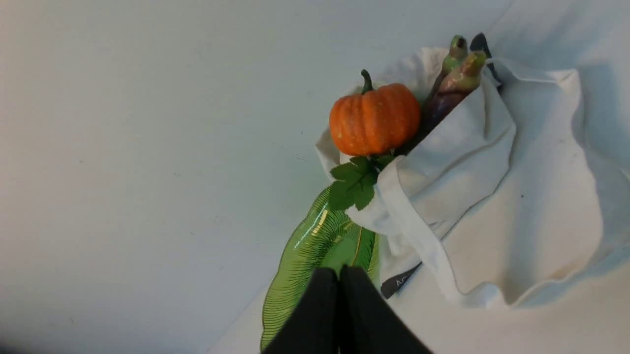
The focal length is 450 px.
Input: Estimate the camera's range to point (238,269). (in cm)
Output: 77.1
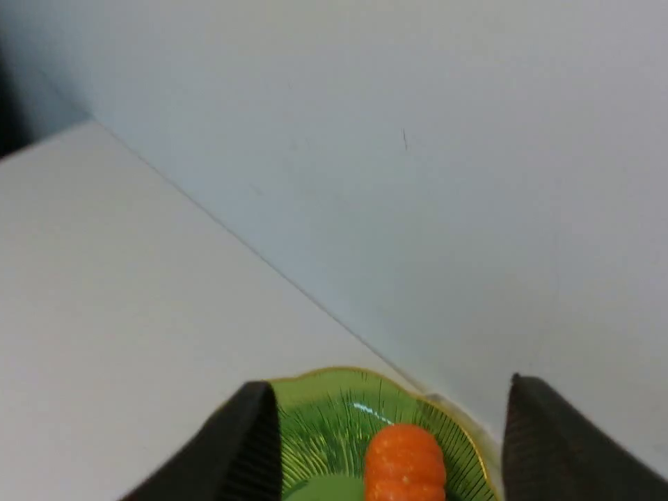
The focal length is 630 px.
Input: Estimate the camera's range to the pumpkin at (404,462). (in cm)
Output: 41.2
